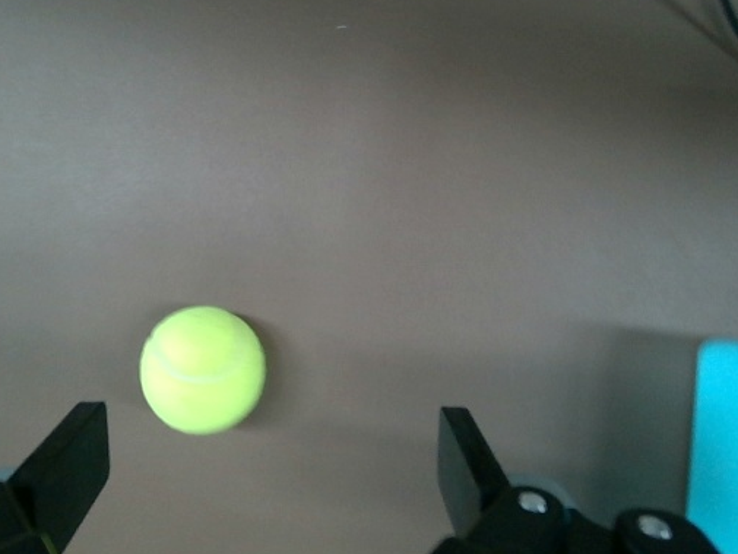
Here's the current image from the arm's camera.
> Relative to the hand, does the ball near 202,364 fall on the left or right?
Options: right | left
left
> Is the ball near 202,364 still farther away than 27 cm along the line the tool tip is pointing?
Options: Yes | No
No
